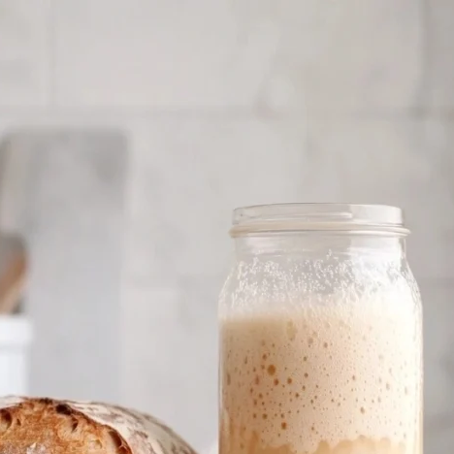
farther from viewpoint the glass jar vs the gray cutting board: the gray cutting board
